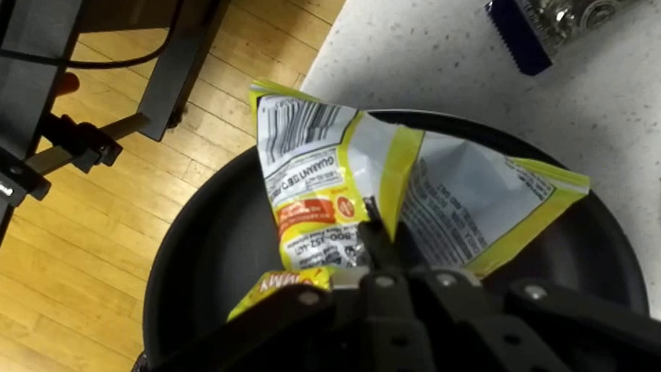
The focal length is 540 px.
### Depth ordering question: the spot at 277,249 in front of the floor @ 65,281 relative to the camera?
Yes.

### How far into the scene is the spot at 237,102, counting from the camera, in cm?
119.6 cm.

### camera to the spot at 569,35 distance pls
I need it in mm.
294 mm.

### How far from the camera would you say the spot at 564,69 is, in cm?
31.9 cm.

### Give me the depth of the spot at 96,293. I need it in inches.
53.1 in.

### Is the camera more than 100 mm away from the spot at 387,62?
Yes.

